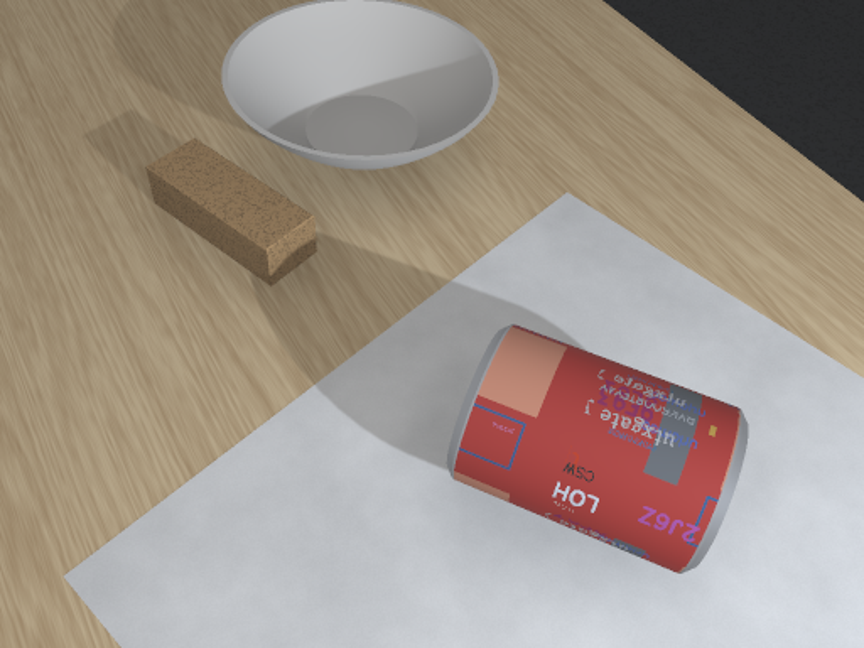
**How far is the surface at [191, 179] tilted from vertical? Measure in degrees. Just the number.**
90

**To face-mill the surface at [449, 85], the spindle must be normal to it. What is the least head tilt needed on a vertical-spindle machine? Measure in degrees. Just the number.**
43

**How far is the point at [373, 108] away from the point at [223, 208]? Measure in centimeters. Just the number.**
14.7

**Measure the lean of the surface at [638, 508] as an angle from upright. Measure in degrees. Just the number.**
29

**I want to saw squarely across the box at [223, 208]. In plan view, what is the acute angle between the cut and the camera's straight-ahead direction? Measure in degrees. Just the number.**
39

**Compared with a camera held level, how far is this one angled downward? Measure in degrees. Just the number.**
51

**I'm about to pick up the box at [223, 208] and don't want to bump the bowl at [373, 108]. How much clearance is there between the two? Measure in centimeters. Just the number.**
2.2

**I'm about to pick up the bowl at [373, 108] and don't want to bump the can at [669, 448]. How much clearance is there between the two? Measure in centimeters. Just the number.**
12.8

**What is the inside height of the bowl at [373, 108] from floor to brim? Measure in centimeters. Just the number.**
4.3

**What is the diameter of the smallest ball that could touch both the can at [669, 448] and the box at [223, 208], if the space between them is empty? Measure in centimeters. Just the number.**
13.2

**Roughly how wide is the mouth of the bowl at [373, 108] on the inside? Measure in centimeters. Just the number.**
15.9

